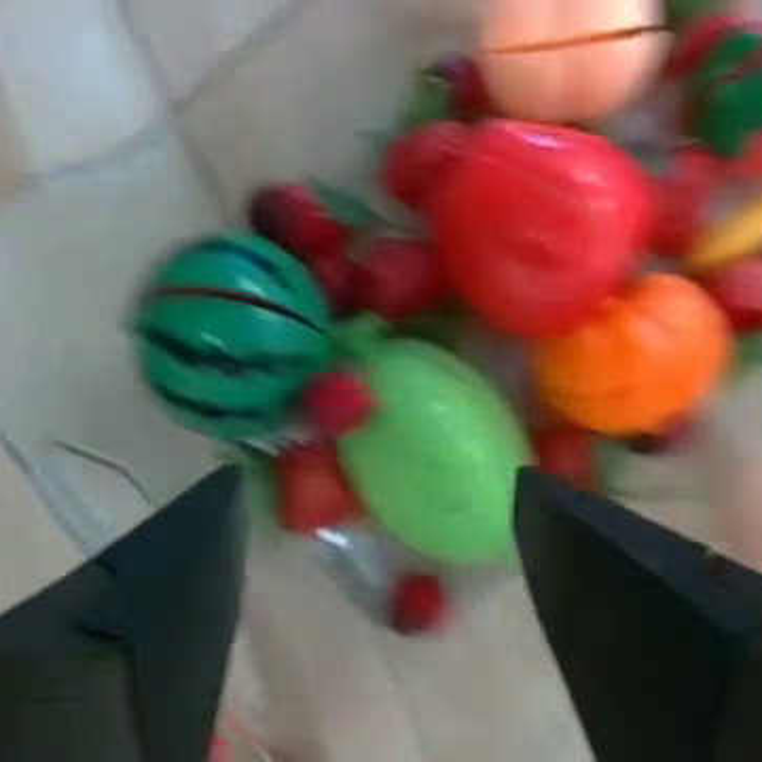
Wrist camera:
### To make the red ball-shaped fruit near (418, 606) bump the red toy fruit near (756, 286) by a sideways shove, should the shove go rightward or leftward, as the camera sees it?
A. rightward B. leftward
A. rightward

### Would swinging the camera left bring the red toy fruit near (756, 286) closer to the middle of the image?
A. no B. yes
A. no

